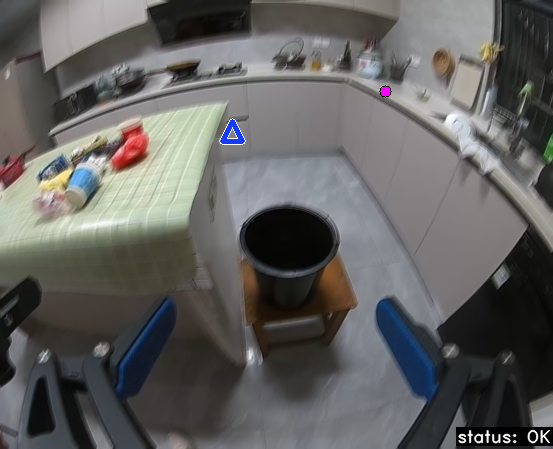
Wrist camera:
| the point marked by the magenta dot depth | 1.29 meters. |
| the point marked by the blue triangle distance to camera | 2.04 meters. |
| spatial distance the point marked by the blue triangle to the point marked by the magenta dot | 1.35 meters. |
